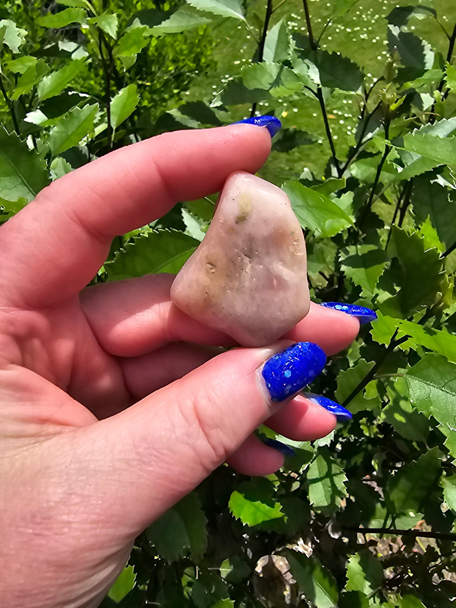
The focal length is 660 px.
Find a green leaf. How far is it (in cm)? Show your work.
Position in the image: (152, 255)
Opposite edges: (106, 270), (198, 241)
Span in pixels = √((198 − 106)² + (270 − 241)²) = 96 px
Actual span ≈ 3.1 cm
Depth = focal length × actual span / span in pixels = 660 × 3.1 / 96 = 21.3 cm
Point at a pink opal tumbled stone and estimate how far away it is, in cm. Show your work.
Position in the image: (247, 266)
Opposite edges: (238, 341), (259, 178)
Span in pixels = √((259 − 238)² + (341 − 178)²) = 164 px
Actual span ≈ 4.6 cm
Depth = focal length × actual span / span in pixels = 660 × 4.6 / 164 = 18.5 cm
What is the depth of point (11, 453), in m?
0.161
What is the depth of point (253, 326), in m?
0.186
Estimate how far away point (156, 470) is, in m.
0.161
